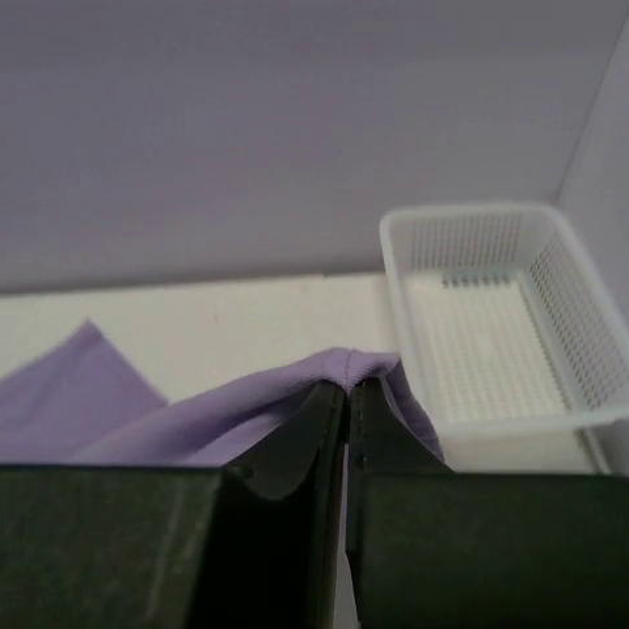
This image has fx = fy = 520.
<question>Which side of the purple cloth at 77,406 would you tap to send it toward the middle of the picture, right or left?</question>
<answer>left</answer>
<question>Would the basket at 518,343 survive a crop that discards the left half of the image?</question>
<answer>yes</answer>
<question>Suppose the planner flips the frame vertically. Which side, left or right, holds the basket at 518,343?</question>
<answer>right</answer>
